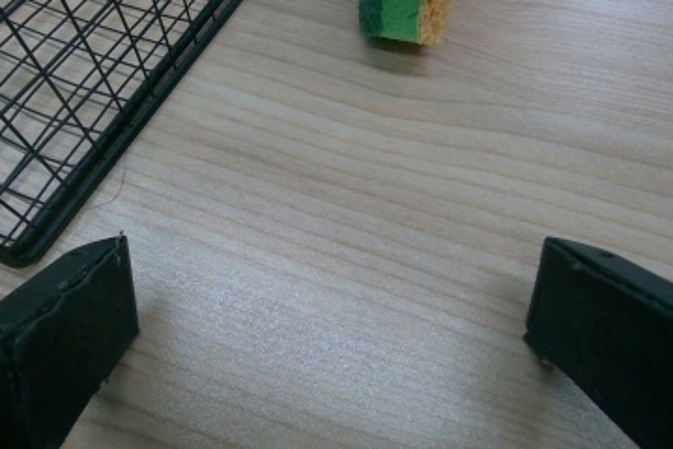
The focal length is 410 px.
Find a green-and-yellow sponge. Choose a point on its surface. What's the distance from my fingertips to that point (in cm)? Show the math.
Where the fingertips would meet: pixel (326, 247), depth ~ 11.2 cm
Green-and-yellow sponge: pixel (410, 21), depth ~ 11.8 cm
Forward = object depth - fingertip depth = 11.8 - 11.2 = 0.6 cm
Right of the fingertips ~ 2.5 cm
Down from the fingertips ~ -6.6 cm
Straight-line distance = sqrt(forward**2 + right**2 + down**2) = sqrt(0.6**2 + 2.5**2 + (-6.6)**2) = 7.1 cm
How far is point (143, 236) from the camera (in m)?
0.106
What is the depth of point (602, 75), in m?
0.131
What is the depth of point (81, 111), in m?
0.125
